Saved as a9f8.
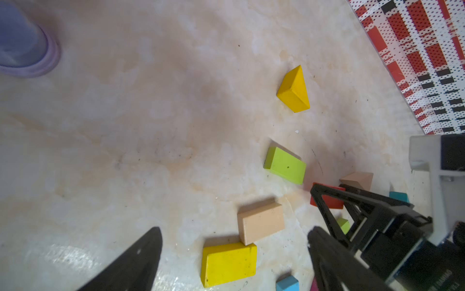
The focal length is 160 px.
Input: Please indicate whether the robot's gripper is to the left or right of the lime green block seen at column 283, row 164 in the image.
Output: left
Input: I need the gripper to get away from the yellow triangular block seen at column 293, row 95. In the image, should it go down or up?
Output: down
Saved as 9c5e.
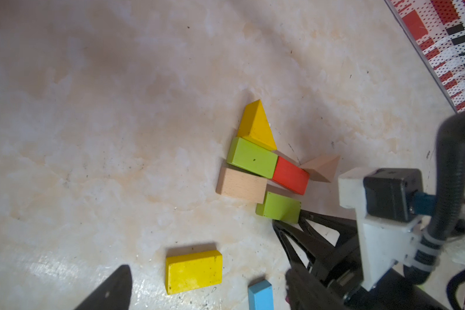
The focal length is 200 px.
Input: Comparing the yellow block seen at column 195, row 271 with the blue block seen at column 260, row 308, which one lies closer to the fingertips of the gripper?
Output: the yellow block
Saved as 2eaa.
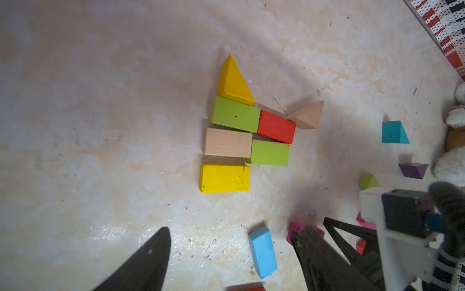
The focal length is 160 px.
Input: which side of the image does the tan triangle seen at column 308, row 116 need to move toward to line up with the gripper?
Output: left
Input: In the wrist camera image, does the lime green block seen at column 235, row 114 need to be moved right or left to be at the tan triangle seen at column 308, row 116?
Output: right
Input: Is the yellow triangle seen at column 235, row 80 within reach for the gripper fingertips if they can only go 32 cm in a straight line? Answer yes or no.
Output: yes
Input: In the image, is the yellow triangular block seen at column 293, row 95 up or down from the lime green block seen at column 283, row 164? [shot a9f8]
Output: up
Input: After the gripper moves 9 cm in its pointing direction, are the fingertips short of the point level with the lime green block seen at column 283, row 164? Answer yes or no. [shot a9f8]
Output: yes
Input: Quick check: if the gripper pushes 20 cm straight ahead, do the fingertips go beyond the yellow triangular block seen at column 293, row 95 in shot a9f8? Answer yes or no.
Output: yes
